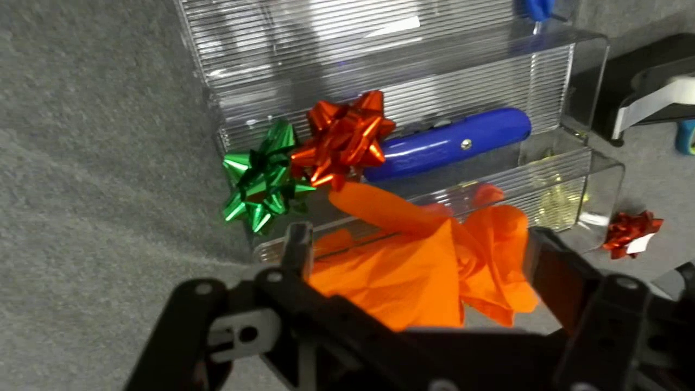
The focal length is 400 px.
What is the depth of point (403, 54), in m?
0.281
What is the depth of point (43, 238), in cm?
26.7
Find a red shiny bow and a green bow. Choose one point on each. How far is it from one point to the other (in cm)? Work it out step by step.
Red shiny bow: pixel (345, 138), depth ≈ 21.7 cm
Green bow: pixel (265, 177), depth ≈ 21.2 cm
Offset in the image plane ≈ 4.7 cm
Depth offset = 21.7 - 21.2 = 0.5 cm
Distance = √(offset in the image plane² + depth offset²) = √(4.7² + 0.5²) = 4.7 cm
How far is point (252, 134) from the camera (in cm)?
23.5
